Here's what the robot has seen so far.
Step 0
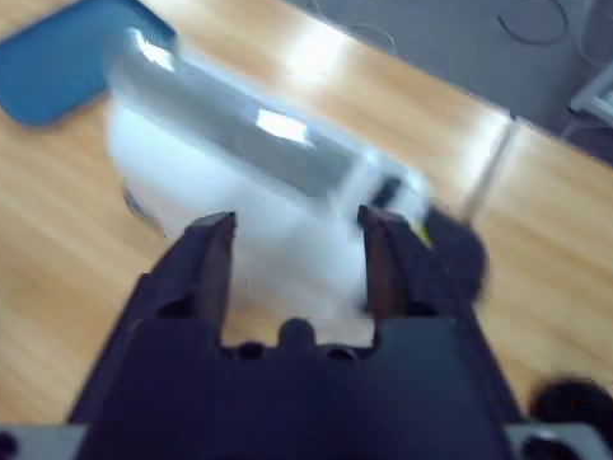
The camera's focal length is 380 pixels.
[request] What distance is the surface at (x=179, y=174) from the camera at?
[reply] 0.226 metres
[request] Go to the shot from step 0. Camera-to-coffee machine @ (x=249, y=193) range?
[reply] 0.215 metres
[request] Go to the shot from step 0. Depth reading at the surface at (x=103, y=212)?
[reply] 0.416 metres
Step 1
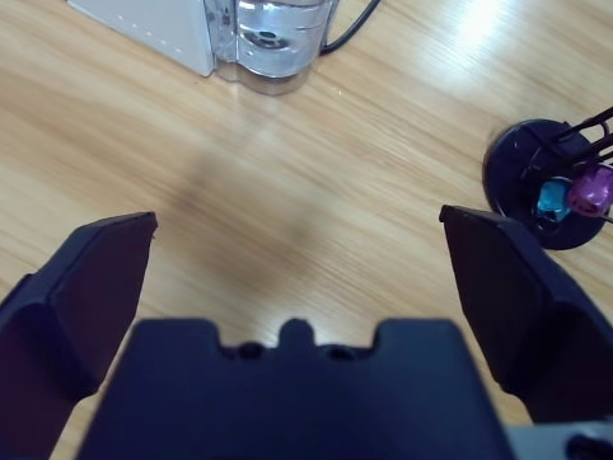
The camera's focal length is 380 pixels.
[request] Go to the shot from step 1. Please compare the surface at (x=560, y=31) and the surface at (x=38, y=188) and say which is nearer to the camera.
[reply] the surface at (x=38, y=188)
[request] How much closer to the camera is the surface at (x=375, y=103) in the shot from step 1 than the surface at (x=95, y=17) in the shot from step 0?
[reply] 0.211 metres
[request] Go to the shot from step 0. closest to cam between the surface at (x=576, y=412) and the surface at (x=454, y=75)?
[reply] the surface at (x=576, y=412)
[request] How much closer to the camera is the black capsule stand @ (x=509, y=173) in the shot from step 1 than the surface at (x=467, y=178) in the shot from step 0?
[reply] 0.182 metres
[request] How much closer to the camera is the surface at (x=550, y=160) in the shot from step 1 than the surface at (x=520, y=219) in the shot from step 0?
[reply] 0.162 metres
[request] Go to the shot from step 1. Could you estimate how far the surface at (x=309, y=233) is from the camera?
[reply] 0.285 metres
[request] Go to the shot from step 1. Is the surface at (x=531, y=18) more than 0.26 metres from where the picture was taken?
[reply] yes
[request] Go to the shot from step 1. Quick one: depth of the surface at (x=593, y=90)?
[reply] 0.348 metres
